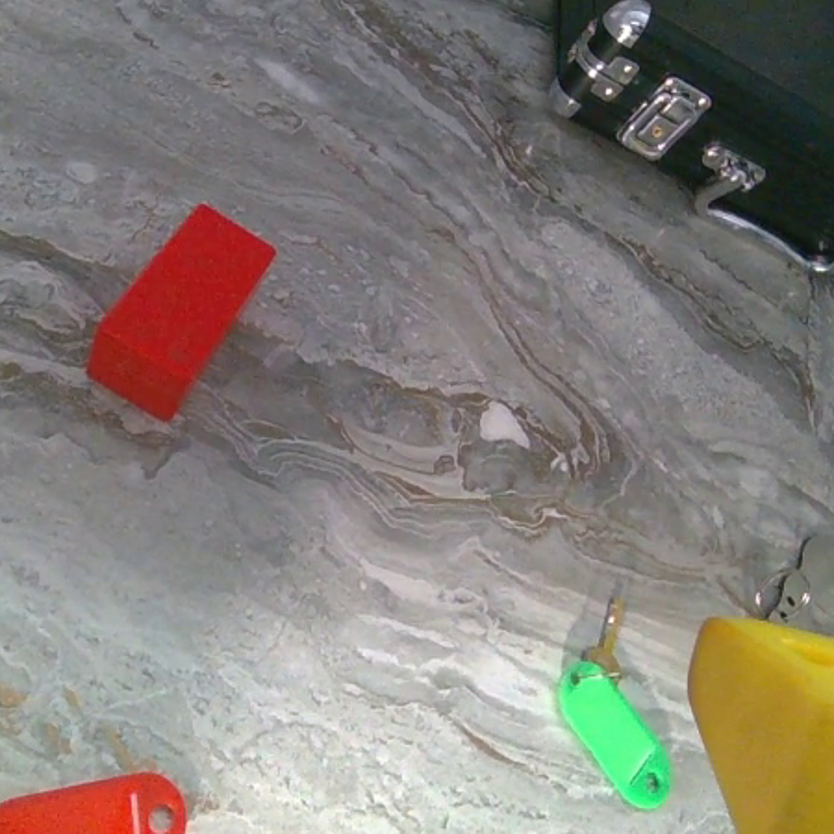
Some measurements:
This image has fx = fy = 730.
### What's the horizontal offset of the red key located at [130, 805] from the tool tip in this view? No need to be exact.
Left: 47 millimetres

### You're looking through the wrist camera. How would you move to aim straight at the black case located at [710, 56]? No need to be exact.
Right: 182 millimetres, up: 67 millimetres

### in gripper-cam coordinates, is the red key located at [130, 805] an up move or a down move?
Down

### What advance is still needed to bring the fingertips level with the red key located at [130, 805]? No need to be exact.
43 millimetres

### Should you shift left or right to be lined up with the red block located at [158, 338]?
Left

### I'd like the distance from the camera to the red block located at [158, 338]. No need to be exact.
204 millimetres

